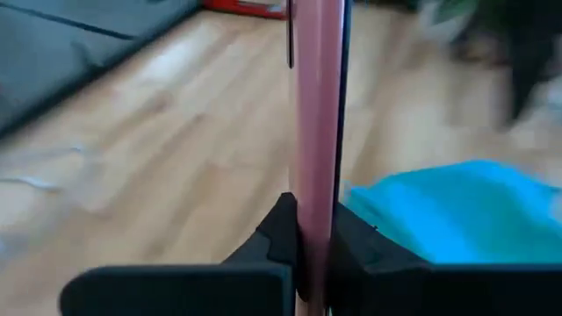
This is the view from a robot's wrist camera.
Point (149, 41) vs point (319, 243): how much deeper into the scene is the first in centimeters? Roughly is fine.

~41 centimetres.

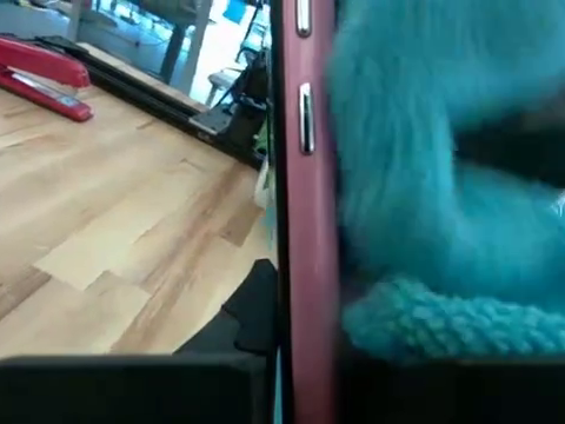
Point (130, 238) vs point (268, 346): how much deeper into the scene is the first in centimeters? Roughly is fine.

~28 centimetres.

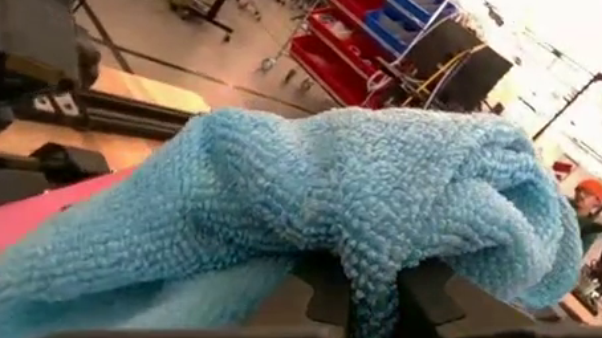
Point (549, 288) vs point (394, 326): how much deeper into the scene is the first in centimeters? Roughly is fine.

~2 centimetres.

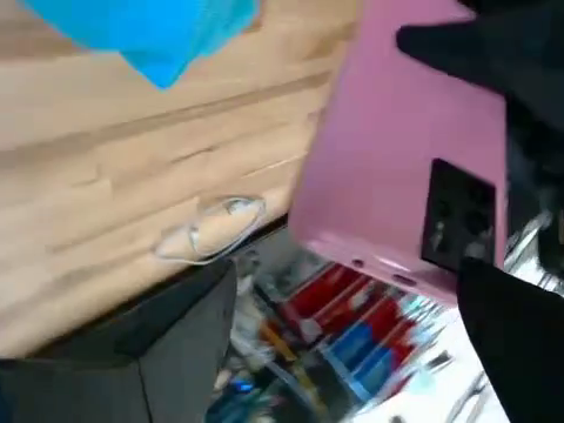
Point (87, 277) vs point (456, 172): how much deeper into the scene is the first in centimeters? Roughly is fine.

~34 centimetres.

